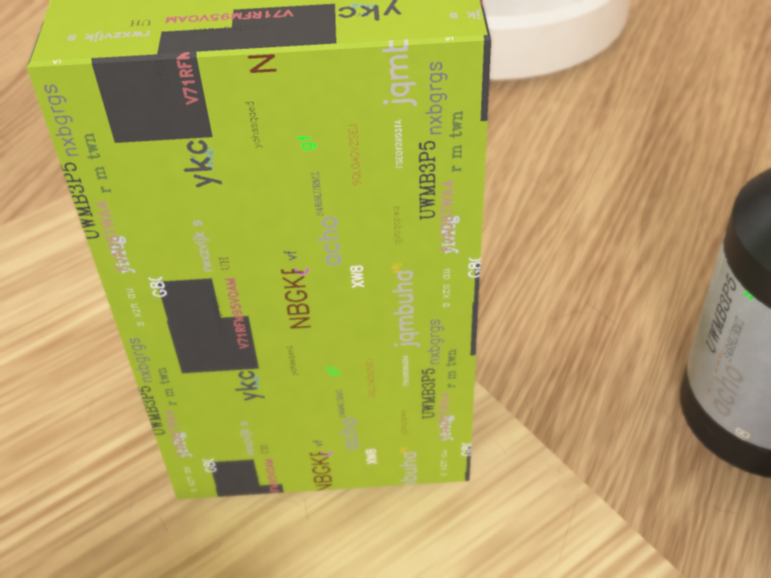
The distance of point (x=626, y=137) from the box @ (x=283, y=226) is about 25.0 cm.
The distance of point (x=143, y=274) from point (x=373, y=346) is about 6.4 cm.
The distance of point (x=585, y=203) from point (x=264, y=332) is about 19.5 cm.
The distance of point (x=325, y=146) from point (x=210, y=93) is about 2.8 cm.
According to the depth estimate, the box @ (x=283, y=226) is 23.5 cm from the camera.
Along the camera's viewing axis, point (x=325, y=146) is 21.9 cm out.
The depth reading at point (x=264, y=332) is 26.2 cm.
